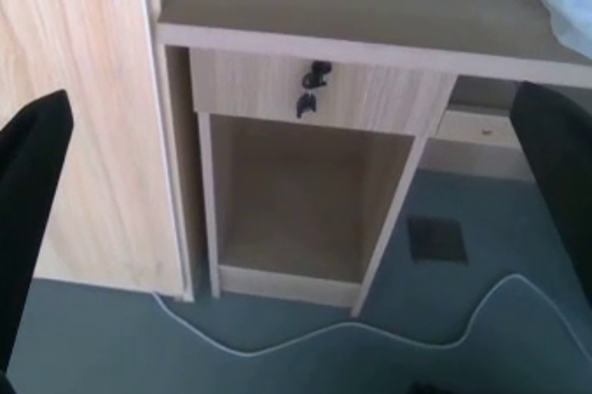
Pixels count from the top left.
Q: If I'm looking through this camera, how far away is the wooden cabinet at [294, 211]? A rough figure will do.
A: 1085mm.
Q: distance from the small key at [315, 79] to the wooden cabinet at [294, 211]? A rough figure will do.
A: 509mm.
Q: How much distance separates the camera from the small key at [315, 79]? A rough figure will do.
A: 620mm.
